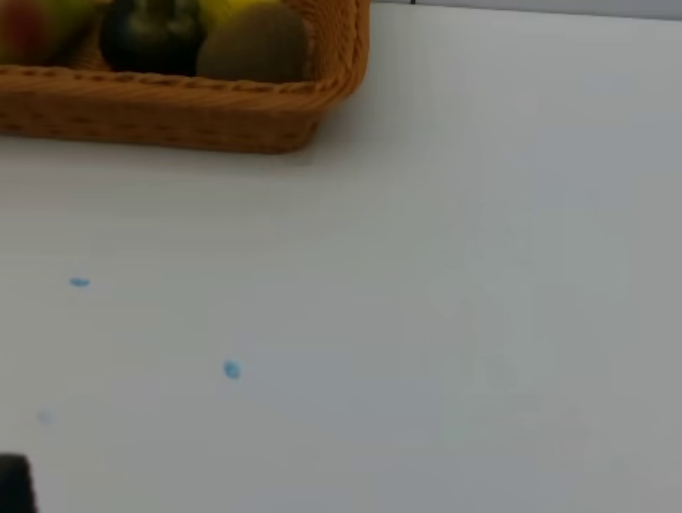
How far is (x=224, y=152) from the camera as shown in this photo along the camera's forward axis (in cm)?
59.3

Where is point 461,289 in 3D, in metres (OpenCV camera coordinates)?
(0.071, 0.019, 0.518)

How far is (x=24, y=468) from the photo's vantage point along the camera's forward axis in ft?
0.375

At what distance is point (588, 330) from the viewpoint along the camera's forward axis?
0.500m

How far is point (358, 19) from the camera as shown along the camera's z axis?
57.4cm

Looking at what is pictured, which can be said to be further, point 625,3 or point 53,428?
point 625,3

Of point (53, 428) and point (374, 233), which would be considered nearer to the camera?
point (53, 428)

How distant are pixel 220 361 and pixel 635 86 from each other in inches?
15.33

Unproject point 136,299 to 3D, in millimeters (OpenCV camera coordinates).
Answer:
(-115, 25, 502)

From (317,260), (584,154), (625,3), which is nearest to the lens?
(317,260)

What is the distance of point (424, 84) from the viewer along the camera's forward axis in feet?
2.155

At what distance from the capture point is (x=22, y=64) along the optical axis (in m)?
0.563

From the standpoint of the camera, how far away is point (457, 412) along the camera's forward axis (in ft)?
1.504

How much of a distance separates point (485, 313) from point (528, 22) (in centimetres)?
31.5

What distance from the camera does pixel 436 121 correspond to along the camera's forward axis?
2.056 feet

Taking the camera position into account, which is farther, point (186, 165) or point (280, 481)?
point (186, 165)

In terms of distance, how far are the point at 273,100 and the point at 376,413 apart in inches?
7.39

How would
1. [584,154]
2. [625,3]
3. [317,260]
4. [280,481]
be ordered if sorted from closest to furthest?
[280,481] → [317,260] → [584,154] → [625,3]

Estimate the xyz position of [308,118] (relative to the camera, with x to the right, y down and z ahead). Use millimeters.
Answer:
(-20, -85, 546)

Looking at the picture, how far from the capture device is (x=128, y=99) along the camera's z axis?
51.0 cm

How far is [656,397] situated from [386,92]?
0.970 feet

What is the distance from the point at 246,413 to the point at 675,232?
0.966ft

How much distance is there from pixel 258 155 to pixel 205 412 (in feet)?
0.668
